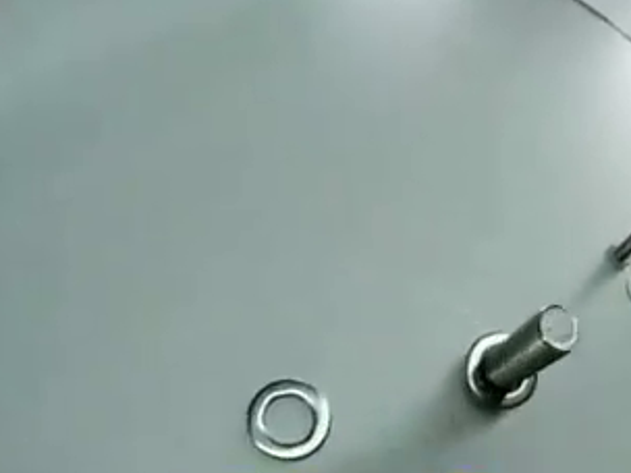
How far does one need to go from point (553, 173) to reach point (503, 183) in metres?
0.046

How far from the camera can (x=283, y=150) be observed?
0.264m

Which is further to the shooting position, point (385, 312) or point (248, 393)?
point (385, 312)

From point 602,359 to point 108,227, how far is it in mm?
286

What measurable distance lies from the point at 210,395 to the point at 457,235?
0.154m

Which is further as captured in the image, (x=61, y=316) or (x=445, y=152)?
(x=445, y=152)

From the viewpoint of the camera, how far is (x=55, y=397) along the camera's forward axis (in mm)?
177

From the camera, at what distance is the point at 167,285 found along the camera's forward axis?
21.2 cm

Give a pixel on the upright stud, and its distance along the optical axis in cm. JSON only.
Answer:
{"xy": [526, 355], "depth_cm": 14.6}

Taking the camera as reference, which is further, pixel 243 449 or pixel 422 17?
pixel 422 17

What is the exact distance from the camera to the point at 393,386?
0.619 ft

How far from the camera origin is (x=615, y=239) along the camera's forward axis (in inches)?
9.50

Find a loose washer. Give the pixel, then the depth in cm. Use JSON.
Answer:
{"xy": [289, 418], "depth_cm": 18.0}

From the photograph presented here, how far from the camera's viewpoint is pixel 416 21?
0.363m

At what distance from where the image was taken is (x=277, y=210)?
23.9 centimetres

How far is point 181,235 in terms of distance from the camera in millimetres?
229

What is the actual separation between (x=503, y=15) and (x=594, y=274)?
1.019 ft

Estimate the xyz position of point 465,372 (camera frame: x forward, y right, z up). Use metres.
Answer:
(0.183, 0.068, -0.061)

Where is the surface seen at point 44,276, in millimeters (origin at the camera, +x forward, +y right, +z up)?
(212, -153, -18)
